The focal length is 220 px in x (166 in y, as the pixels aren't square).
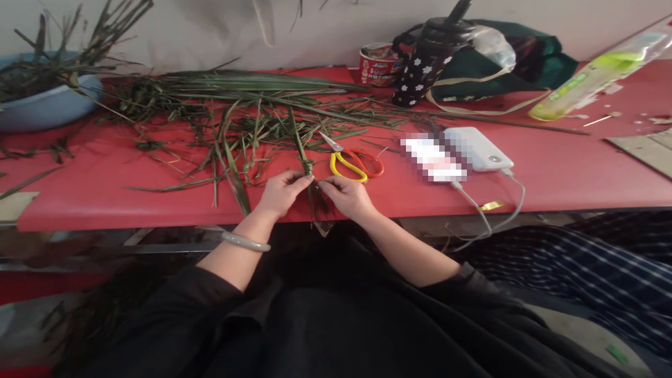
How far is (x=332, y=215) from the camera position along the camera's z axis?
1.290 ft

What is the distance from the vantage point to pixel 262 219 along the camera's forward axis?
320 millimetres

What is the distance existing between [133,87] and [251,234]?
1.965ft

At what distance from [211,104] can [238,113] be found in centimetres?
7.5

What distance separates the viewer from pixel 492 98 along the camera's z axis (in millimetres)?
650

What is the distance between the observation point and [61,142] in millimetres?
413

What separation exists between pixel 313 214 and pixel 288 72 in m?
0.629

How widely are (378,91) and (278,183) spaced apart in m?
0.518

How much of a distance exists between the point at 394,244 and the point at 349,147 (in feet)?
0.892

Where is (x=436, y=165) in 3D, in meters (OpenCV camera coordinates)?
(0.208, -0.071, 0.501)

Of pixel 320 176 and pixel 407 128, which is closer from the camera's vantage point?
pixel 320 176

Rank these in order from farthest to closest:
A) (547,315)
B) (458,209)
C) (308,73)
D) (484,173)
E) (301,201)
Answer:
(547,315), (308,73), (484,173), (458,209), (301,201)

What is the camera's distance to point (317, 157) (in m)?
0.452

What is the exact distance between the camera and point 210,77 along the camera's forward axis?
54.4cm

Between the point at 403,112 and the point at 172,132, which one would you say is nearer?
the point at 172,132

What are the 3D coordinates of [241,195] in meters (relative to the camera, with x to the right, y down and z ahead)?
(-0.175, 0.015, 0.384)

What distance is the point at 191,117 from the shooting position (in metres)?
0.491

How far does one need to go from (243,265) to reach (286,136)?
34.4 centimetres

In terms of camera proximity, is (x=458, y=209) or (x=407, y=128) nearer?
(x=458, y=209)

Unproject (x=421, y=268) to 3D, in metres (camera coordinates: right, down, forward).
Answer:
(0.104, 0.131, 0.313)

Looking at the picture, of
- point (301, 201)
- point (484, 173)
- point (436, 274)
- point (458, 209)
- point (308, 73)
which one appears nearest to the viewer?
point (436, 274)

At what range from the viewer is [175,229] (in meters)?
0.990

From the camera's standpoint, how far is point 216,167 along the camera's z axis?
41.4 centimetres
